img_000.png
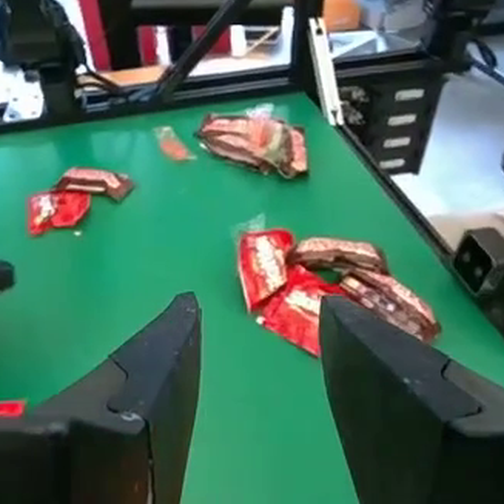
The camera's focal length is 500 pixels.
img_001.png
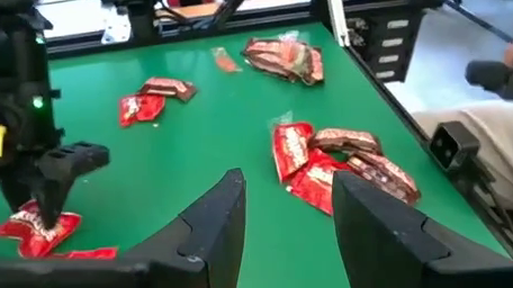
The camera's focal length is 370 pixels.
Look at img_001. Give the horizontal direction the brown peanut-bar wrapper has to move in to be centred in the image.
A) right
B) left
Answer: A)
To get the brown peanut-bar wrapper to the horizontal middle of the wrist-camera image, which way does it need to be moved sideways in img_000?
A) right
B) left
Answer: A)
